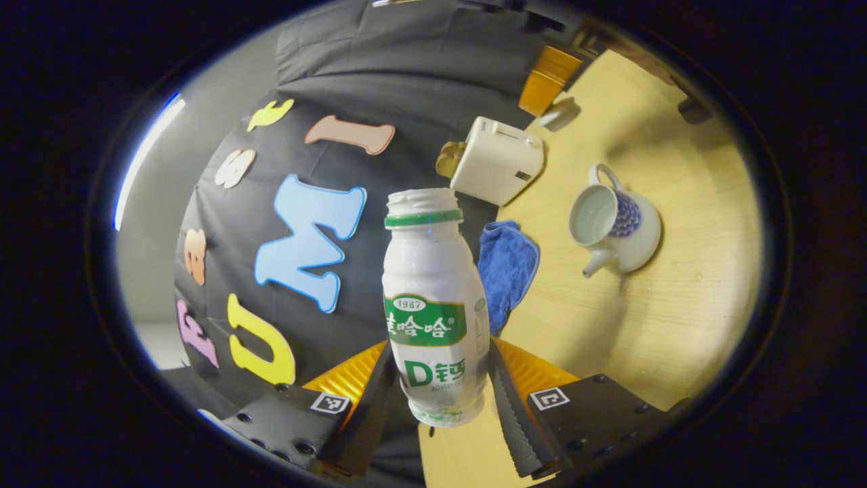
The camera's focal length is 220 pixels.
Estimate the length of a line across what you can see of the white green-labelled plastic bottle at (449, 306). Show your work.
Real size ≈ 5.1 cm
Edges: (384, 312), (486, 303)
Size in pixels = √((486 - 384)² + (312 - 303)²) = 102 px
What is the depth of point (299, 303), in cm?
51.7
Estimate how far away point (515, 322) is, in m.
0.325
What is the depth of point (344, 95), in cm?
63.3
